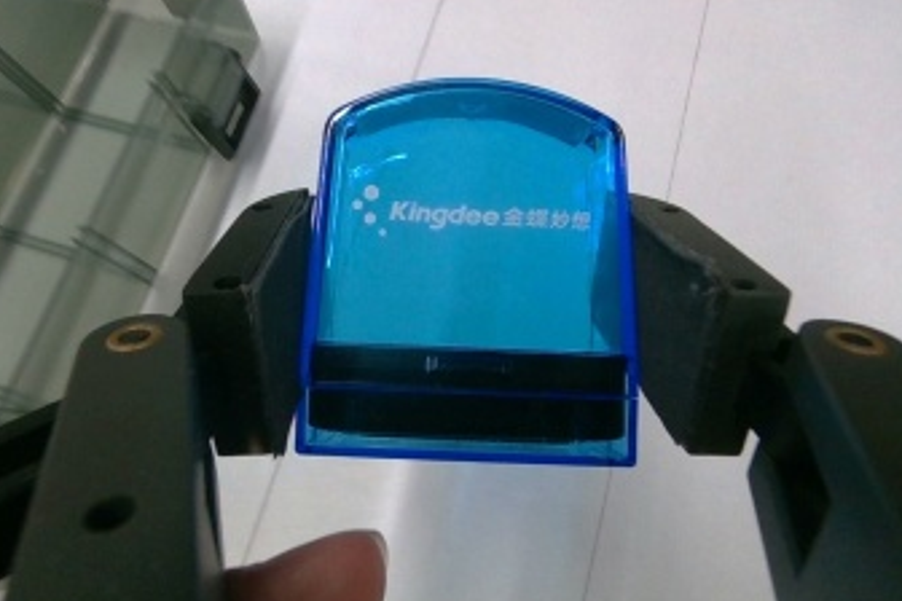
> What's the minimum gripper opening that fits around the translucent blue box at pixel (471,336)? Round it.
5 cm
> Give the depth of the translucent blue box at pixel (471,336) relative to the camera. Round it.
9 cm
